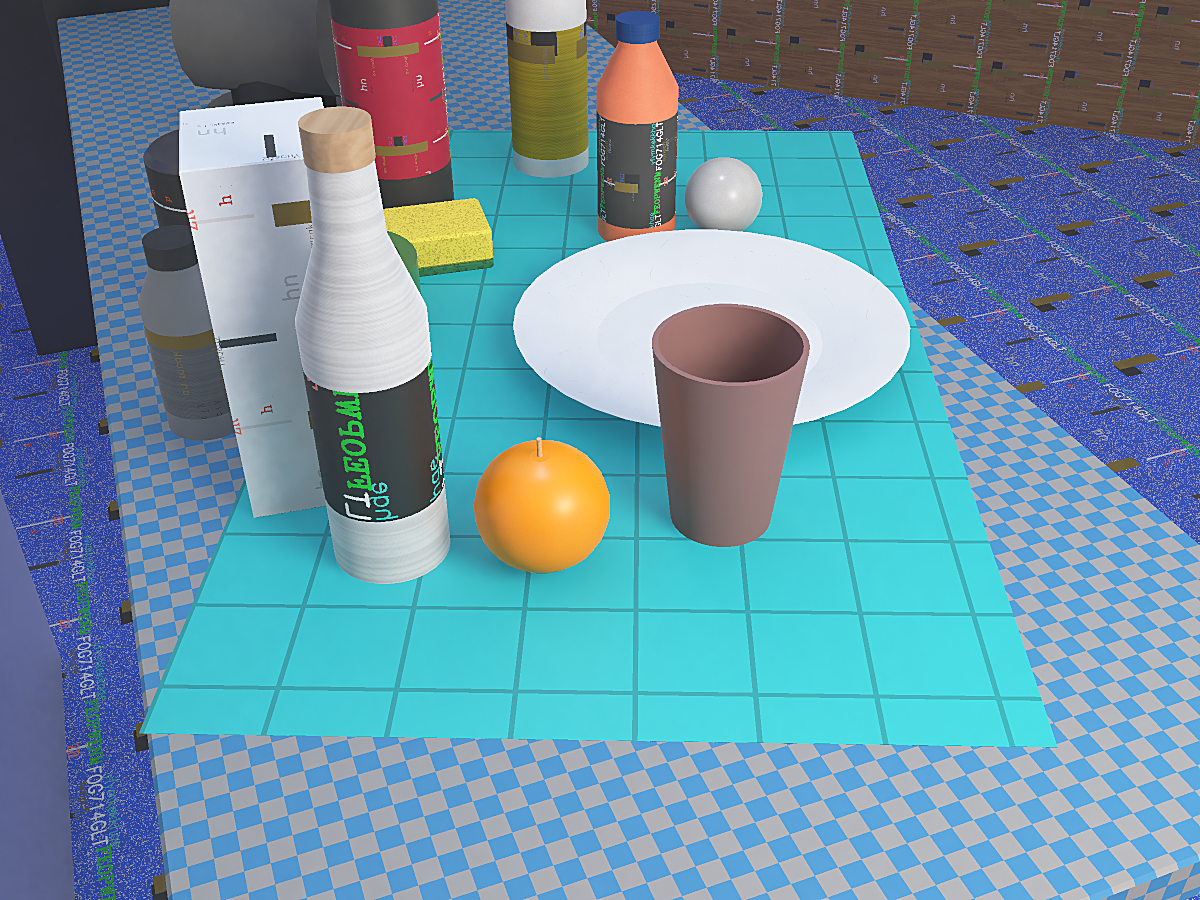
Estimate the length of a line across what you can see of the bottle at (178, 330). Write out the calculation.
Actual span ≈ 12.4 cm
Edges: (156, 229), (202, 440)
Span in the image = √((202 - 156)² + (440 - 229)²) = 216 px
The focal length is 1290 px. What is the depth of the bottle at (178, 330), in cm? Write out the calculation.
Depth = focal length × actual span / span in the image = 1290 × 12.4 / 216 = 74.1 cm
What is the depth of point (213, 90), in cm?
120.5
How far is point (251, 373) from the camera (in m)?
0.64
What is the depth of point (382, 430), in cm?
59.2
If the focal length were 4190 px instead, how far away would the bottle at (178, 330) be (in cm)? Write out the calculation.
Depth = focal length × actual span / span in the image = 4190 × 12.4 / 216 = 240.5 cm
